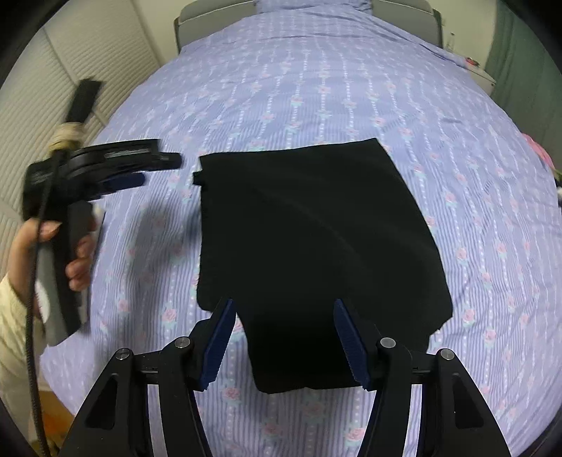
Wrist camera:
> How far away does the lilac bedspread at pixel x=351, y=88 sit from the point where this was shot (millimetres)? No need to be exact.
362
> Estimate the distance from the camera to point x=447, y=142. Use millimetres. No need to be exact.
291
